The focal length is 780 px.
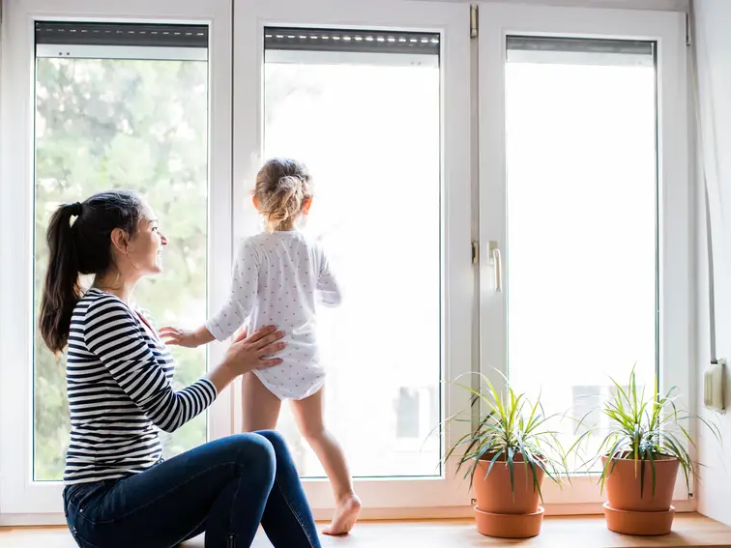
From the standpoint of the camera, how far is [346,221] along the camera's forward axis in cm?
234

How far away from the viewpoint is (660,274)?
95.9 inches

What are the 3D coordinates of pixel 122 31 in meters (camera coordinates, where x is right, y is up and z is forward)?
(-0.71, 0.70, 2.25)

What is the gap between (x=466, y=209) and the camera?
235 centimetres

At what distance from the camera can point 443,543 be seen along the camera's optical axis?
6.86ft

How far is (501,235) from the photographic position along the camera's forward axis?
7.75 feet

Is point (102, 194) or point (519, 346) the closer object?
point (102, 194)

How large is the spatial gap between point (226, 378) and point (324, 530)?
0.56 metres

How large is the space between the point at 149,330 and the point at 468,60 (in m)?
1.24

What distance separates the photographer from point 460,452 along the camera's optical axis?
7.69 feet

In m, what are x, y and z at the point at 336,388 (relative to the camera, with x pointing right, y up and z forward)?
(-0.08, -0.34, 2.32)

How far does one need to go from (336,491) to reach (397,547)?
8.8 inches

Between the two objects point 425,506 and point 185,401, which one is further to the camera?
point 425,506

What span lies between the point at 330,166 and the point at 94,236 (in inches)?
31.1

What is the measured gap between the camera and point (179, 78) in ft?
7.43

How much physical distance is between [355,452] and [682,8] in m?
1.70

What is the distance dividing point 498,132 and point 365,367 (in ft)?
2.65

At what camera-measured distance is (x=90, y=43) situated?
2.23 meters

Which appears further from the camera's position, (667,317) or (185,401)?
(667,317)

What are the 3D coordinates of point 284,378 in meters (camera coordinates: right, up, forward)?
(-0.21, -0.28, 2.06)

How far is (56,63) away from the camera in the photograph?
2.23 meters
